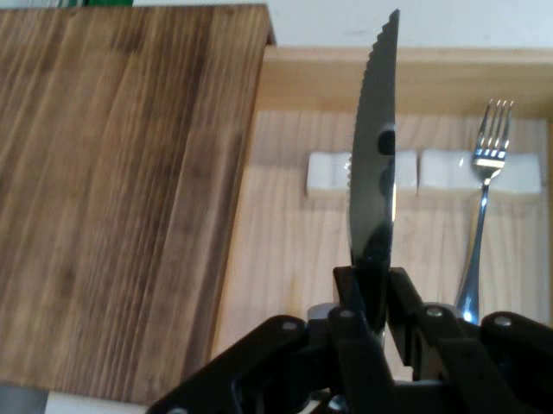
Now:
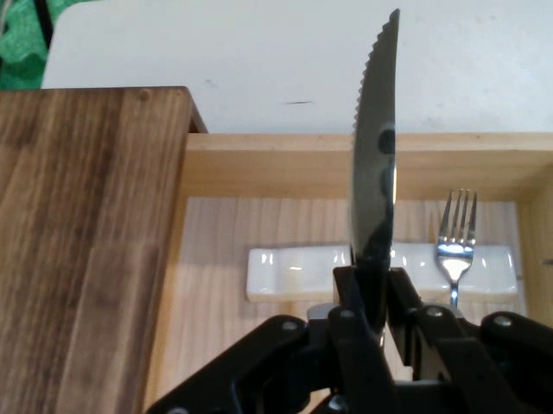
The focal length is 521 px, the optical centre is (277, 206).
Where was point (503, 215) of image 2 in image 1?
[535, 131]
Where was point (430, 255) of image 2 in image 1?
[467, 161]
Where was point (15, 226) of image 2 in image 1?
[127, 114]
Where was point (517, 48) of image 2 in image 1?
out of view
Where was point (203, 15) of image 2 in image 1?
out of view
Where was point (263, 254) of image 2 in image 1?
[322, 157]
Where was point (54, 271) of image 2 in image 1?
[159, 149]
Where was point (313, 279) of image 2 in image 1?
hidden
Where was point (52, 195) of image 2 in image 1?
[156, 91]
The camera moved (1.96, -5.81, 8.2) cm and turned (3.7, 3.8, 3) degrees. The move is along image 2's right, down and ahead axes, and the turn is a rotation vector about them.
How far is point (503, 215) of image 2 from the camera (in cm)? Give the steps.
Same point in image 1: (535, 131)
Lens distortion: small
Corrected for the turn = (535, 131) rotated by (-3.7, -3.8, -3) degrees = (488, 155)
Disparity in y = 155 - 215 = -60 px
Pixels from centre = 155 - 206 = -51 px
Depth = (focal length * move down - pixels from centre * move ahead) / disparity = (521 * (-5.81) - (-51) * 8.2) / (-60) = (-3027.01 - (-418.2)) / (-60) = -2608.81 / (-60) = 43.5 cm
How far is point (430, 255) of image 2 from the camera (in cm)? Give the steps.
Same point in image 1: (467, 161)
Lens distortion: small
Corrected for the turn = (467, 161) rotated by (-3.7, -3.8, -3) degrees = (426, 187)
Disparity in y = 187 - 255 = -68 px
Pixels from centre = 187 - 206 = -19 px
Depth = (focal length * move down - pixels from centre * move ahead) / disparity = (521 * (-5.81) - (-19) * 8.2) / (-68) = (-3027.01 - (-155.8)) / (-68) = -2871.21 / (-68) = 42.2 cm
